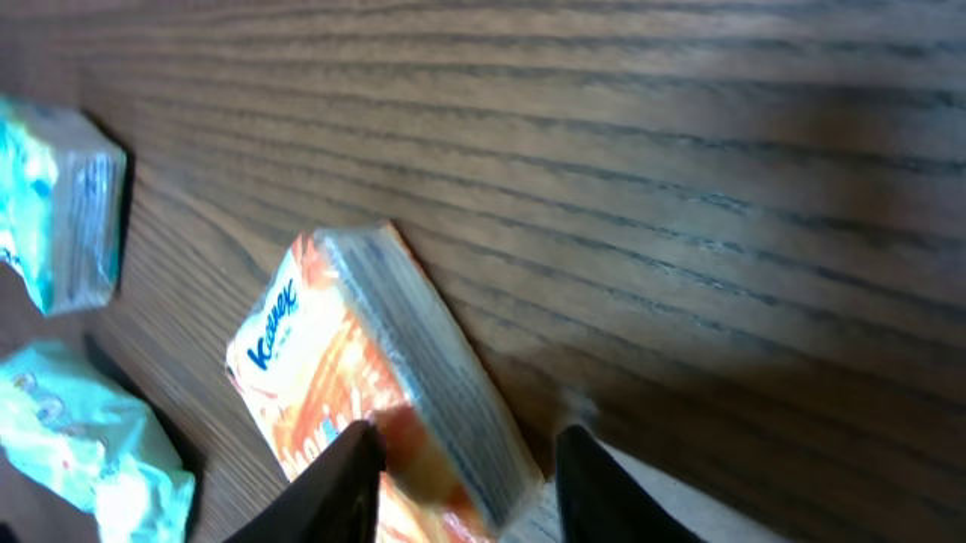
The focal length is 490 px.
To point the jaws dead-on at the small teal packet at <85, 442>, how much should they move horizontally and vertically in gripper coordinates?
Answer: Aligning the claw with the small teal packet at <85, 442> in the end effector's frame takes 0.161 m left and 0.075 m down.
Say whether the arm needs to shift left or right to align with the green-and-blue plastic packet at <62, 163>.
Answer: From what I can see, left.
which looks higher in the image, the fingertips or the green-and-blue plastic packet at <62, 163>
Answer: The green-and-blue plastic packet at <62, 163> is higher in the image.
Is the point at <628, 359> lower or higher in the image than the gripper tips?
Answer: The point at <628, 359> is higher in the image.
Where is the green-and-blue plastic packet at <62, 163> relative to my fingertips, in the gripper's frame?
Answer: Go 0.152 m left, 0.033 m up and 0.104 m forward.
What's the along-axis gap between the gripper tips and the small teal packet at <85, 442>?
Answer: Around 0.077 m forward.
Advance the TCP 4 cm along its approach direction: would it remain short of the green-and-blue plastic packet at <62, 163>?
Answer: yep
